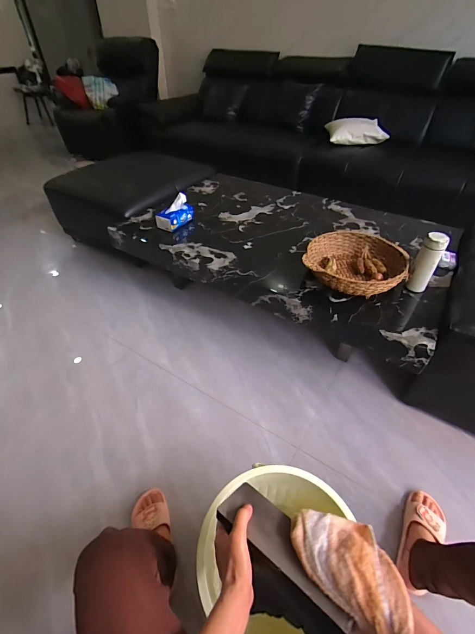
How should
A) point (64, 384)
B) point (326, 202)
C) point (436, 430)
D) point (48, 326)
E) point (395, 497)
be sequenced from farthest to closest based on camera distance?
point (326, 202) → point (48, 326) → point (64, 384) → point (436, 430) → point (395, 497)

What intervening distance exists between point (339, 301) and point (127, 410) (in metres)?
0.86

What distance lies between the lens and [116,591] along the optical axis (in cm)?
40.8

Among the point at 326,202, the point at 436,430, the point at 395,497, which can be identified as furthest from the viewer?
the point at 326,202

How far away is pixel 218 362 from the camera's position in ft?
4.26

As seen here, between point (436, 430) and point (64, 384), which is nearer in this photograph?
point (436, 430)

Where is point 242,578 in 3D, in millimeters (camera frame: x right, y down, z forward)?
(7, 375, 443)

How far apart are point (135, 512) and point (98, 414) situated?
1.248 ft

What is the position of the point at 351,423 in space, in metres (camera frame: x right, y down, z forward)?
(0.412, 0.385, 1.111)

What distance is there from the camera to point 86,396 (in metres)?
1.16

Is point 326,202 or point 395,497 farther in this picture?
point 326,202

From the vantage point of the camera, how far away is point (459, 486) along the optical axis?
0.95m

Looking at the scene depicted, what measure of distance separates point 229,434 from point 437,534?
2.048ft

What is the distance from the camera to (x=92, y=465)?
0.99 metres

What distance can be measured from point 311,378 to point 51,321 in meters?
1.24

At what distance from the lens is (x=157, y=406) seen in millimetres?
1154

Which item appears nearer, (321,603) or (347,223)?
(321,603)

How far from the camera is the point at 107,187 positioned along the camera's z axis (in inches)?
77.23

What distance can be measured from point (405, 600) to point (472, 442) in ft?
2.86

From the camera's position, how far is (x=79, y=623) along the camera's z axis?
390 millimetres

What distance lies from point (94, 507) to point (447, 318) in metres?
1.20

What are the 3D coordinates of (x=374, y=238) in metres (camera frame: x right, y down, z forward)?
(0.541, -0.309, 1.222)

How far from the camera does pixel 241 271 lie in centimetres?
118.0
